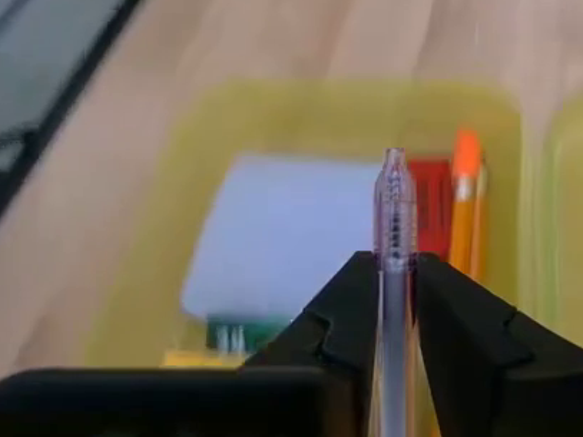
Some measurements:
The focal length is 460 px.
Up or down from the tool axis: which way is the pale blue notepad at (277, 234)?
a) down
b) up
a
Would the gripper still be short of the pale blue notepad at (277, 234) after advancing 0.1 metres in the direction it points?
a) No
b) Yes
a
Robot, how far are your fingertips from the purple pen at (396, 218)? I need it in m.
0.012 metres
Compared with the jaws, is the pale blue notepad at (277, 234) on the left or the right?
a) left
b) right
a
